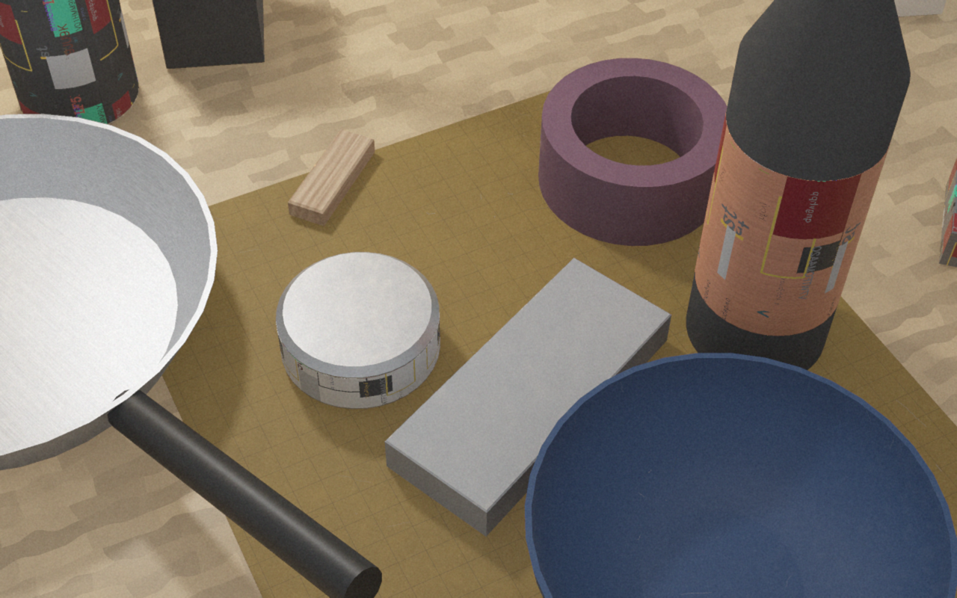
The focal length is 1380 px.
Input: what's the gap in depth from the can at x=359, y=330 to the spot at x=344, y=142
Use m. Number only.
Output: 0.122
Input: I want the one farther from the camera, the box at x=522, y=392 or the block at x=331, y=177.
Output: block
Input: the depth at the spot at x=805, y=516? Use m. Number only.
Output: 0.666
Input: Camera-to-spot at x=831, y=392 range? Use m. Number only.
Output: 0.657
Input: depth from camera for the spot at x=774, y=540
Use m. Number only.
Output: 0.662
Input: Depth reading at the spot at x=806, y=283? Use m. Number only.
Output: 0.668
